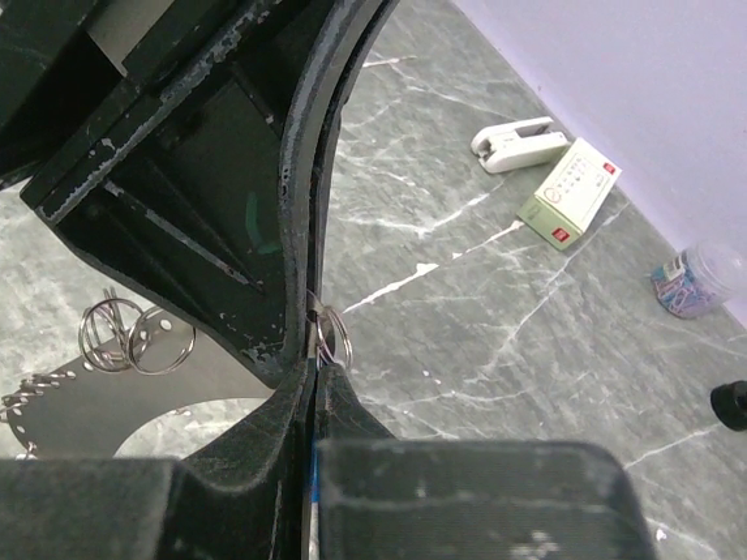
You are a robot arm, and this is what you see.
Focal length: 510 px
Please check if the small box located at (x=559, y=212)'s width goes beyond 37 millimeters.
Yes
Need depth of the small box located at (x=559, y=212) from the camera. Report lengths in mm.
453
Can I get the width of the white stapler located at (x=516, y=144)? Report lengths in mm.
44
